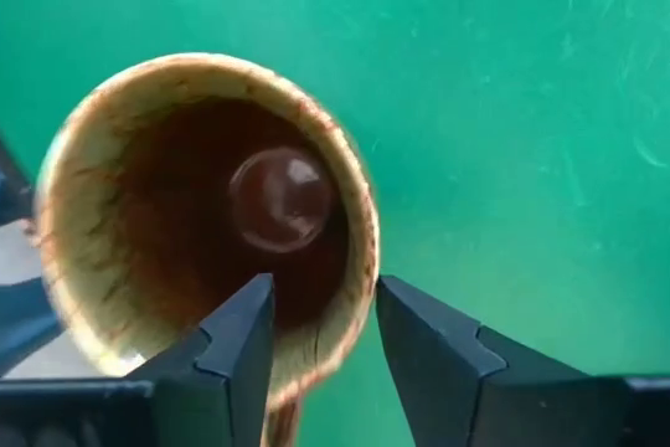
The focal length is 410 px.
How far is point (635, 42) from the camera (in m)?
0.18
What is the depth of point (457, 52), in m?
0.19
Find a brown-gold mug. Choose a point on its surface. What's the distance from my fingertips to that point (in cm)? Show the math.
Where the fingertips would meet: pixel (338, 292), depth ≈ 10.9 cm
Brown-gold mug: pixel (151, 227), depth ≈ 14.8 cm
Ahead = object depth − fingertip depth = 14.8 − 10.9 = 3.9 cm
Right of the fingertips ≈ -6.4 cm
Down from the fingertips ≈ -1.7 cm
Total distance = √(ahead² + right² + down²) = √(3.9² + (-6.4)² + (-1.7)²) = 7.7 cm
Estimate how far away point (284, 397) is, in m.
0.10
